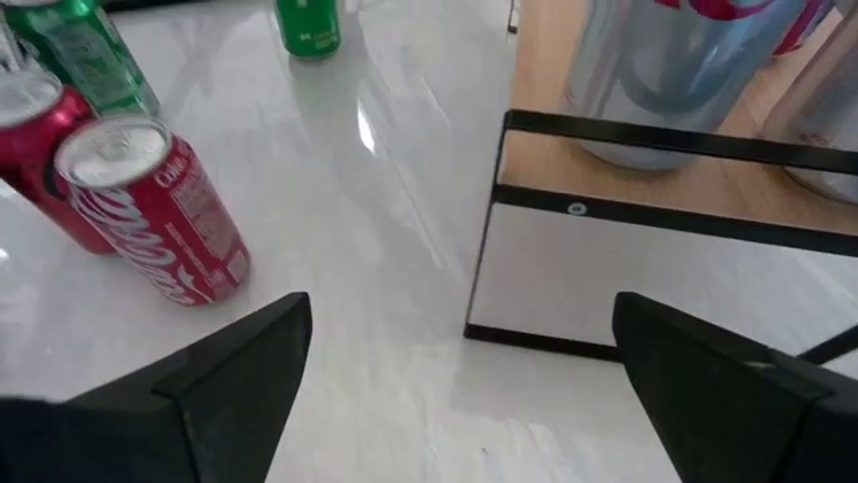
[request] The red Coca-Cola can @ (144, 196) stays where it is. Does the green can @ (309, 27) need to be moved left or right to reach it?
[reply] left
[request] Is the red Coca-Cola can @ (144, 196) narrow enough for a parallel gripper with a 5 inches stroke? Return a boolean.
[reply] true
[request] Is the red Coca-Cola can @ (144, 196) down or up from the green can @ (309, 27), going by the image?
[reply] down
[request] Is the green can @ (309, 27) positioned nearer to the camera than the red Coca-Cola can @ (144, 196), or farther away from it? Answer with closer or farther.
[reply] farther
